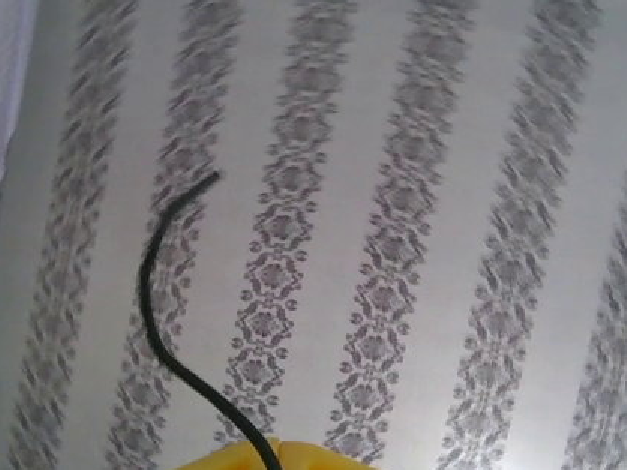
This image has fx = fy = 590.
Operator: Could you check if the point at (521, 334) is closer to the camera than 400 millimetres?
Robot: no
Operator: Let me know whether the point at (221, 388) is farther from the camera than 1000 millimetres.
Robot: no
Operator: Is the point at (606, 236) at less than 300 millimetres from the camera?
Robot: no
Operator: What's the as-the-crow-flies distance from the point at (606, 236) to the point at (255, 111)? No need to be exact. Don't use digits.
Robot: four hundred twenty-eight millimetres
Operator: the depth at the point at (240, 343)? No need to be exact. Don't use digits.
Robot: seven hundred twelve millimetres
